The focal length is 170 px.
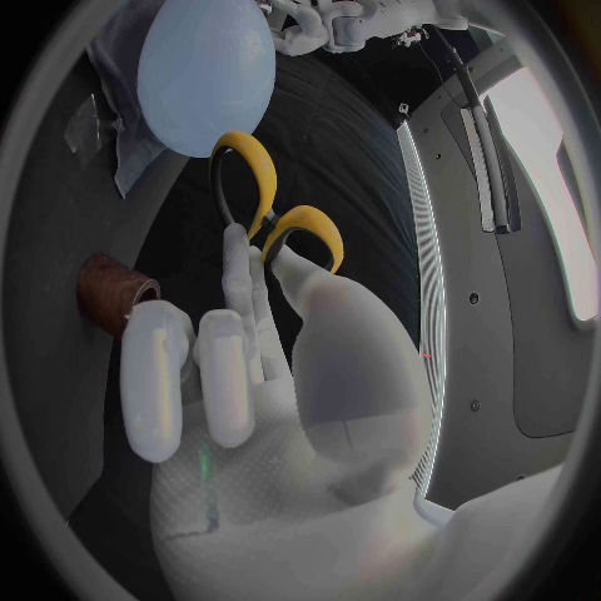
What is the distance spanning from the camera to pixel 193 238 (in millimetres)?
579

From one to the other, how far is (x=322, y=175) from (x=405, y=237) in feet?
3.06

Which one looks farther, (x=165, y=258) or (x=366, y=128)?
(x=366, y=128)

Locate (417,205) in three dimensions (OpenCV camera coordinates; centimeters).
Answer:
(133.7, -82.8, 146.2)

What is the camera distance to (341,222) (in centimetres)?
96.9

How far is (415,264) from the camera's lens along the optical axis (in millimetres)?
1349

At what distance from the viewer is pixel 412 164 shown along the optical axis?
1.54m

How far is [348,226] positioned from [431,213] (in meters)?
1.15

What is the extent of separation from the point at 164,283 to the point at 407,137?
292.4 cm

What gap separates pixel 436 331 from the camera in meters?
1.17

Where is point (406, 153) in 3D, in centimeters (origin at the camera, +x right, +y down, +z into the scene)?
(146.7, -156.3, 163.5)

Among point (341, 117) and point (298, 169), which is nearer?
point (298, 169)

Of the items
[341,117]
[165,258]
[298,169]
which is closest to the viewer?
[165,258]

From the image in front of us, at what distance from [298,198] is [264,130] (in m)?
0.43

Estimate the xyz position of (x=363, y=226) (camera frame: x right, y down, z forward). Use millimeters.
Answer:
(468, -409, 1068)

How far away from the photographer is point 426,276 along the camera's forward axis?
1.31 metres

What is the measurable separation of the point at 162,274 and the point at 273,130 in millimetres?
907

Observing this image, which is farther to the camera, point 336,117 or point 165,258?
point 336,117

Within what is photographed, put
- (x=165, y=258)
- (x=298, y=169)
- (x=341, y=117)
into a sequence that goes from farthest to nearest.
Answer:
(x=341, y=117) > (x=298, y=169) > (x=165, y=258)

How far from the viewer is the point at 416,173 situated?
1496mm

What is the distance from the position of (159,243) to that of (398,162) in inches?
94.59

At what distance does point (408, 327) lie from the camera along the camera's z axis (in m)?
1.22

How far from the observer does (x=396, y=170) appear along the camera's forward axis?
1.50m
